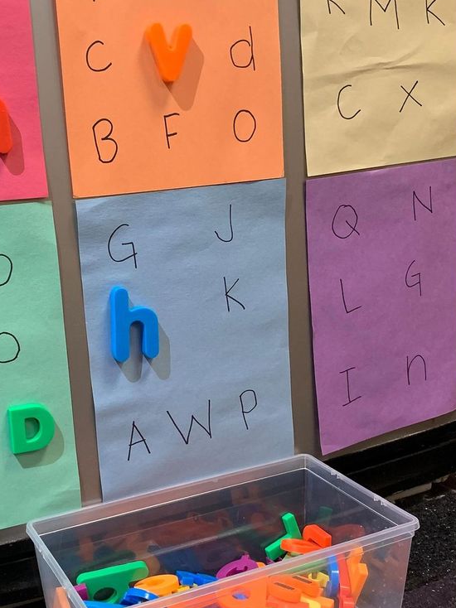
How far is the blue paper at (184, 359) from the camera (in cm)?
63.6
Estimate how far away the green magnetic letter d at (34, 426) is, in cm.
58.8
